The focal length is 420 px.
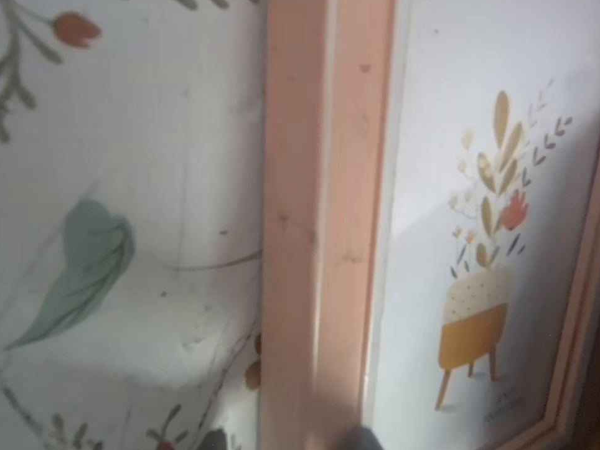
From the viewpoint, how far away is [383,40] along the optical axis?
2.99 inches

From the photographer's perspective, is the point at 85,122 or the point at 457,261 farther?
the point at 457,261

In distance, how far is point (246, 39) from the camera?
0.080 m

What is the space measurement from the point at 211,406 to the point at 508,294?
9.8 centimetres

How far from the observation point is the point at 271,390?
0.318 ft

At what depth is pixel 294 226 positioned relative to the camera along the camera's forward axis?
3.23 inches

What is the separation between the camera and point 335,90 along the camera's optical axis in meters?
0.073

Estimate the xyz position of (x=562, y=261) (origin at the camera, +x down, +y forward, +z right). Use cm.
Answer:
(1.2, 14.6, 9.1)

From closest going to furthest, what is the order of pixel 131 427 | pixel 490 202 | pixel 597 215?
pixel 131 427 < pixel 490 202 < pixel 597 215

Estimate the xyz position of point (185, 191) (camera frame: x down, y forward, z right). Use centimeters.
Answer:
(-0.6, 8.3, -2.3)

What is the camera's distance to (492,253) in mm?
126

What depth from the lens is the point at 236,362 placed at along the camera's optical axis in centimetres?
10.0

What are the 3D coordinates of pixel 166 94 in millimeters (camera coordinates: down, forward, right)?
(-22, 77, -25)

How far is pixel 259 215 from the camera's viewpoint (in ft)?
0.303

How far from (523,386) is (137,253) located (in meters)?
0.145

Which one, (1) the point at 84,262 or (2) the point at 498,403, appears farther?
(2) the point at 498,403

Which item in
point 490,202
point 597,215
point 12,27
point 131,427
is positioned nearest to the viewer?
point 12,27

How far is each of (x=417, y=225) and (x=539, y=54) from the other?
5.7 cm

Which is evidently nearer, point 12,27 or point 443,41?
point 12,27

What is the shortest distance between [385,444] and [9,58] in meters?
0.124

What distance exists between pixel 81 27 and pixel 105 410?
70 mm

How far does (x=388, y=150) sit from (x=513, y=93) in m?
0.053

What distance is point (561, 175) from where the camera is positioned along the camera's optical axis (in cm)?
13.2
